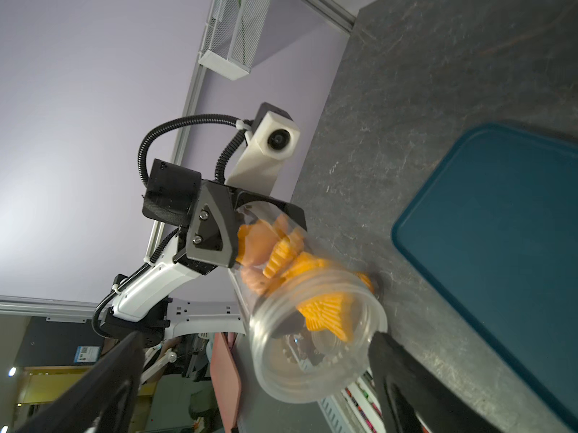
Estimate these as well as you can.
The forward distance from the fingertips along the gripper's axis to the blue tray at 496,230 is 21.5 centimeters.
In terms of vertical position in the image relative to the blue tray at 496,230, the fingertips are further down.
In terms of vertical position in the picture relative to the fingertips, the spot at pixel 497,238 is further up.
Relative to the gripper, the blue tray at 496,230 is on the right.
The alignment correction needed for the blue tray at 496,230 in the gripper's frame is 31.4 centimeters to the right and 7.7 centimeters down.
